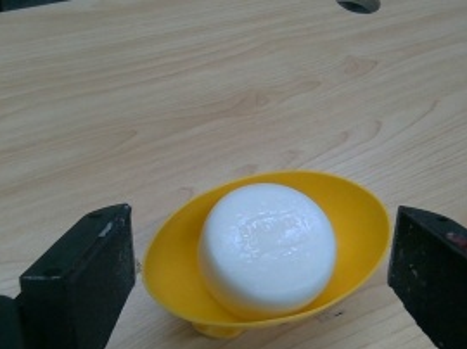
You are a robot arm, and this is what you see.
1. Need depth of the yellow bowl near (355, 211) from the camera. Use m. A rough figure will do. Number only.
0.20
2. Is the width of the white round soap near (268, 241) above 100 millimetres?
No
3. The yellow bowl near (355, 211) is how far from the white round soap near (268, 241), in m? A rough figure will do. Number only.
0.06
